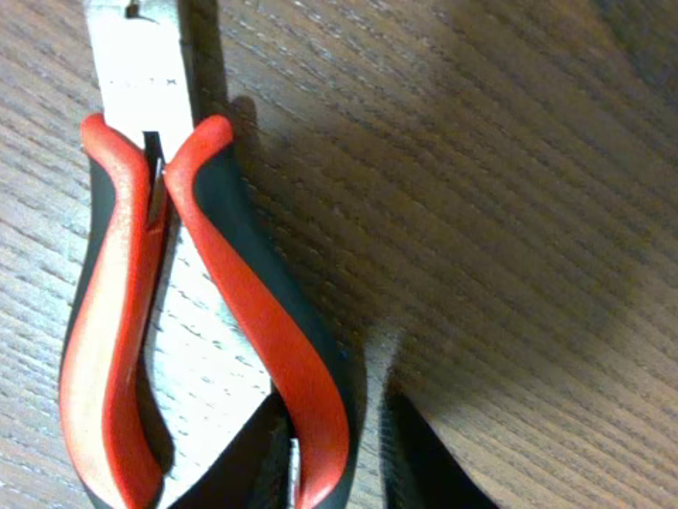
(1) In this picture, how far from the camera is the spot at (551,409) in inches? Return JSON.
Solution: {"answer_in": 3.8}
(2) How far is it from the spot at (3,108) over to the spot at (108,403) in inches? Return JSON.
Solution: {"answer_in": 2.1}
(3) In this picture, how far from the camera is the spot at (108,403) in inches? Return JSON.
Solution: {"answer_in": 3.3}
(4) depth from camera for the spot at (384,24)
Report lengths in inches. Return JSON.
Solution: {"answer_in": 2.8}
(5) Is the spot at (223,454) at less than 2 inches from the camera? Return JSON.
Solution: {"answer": false}
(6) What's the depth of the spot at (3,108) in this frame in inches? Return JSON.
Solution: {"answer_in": 3.0}
